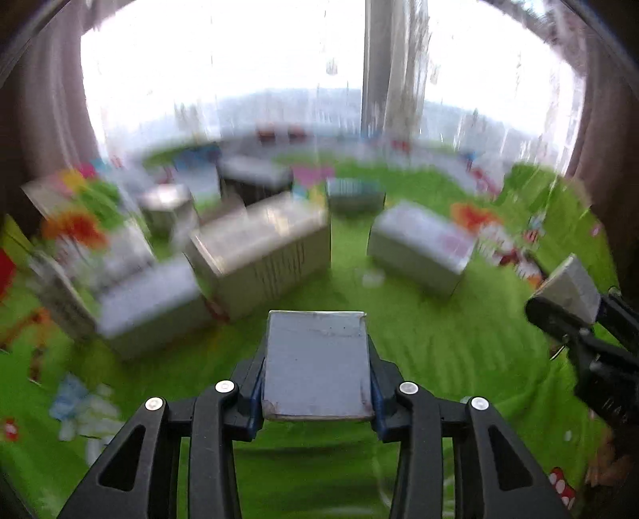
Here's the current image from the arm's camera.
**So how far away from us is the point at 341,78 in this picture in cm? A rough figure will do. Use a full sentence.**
Looking through the camera, the point at 341,78 is about 39 cm away.

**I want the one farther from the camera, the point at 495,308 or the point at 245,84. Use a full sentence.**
Checking the point at 495,308 against the point at 245,84, the farther from the camera turns out to be the point at 245,84.

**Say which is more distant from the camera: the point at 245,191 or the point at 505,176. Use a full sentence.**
Measured from the camera, the farther of the point at 245,191 and the point at 505,176 is the point at 505,176.

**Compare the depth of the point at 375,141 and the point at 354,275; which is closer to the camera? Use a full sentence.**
Of the point at 375,141 and the point at 354,275, the shallower in depth is the point at 354,275.

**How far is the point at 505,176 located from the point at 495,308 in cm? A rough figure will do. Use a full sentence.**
Measured in 3D, the distance from the point at 505,176 to the point at 495,308 is 32 cm.

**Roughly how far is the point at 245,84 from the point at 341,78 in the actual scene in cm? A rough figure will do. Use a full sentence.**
In the real scene, the point at 245,84 and the point at 341,78 are separated by 20 cm, point to point.

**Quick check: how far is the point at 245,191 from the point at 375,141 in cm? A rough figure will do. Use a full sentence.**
The estimated distance from the point at 375,141 to the point at 245,191 is 31 cm.

